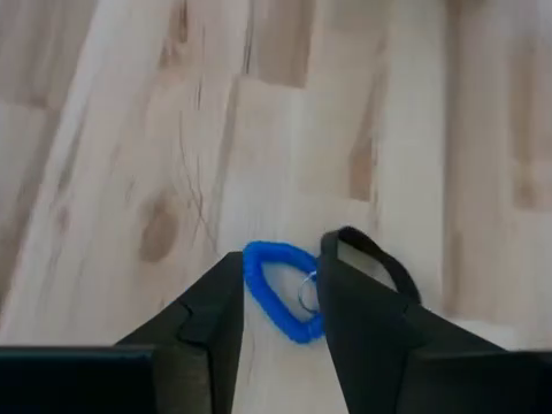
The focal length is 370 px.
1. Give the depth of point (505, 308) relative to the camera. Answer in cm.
Approx. 21.4 centimeters.
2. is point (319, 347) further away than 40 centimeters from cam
No.
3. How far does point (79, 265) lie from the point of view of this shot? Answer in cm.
Approx. 17.9 centimeters.
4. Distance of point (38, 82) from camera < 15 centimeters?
No.
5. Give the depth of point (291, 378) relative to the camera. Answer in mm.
Approx. 184 millimeters.
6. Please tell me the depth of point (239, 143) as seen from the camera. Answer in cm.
Approx. 21.1 centimeters.
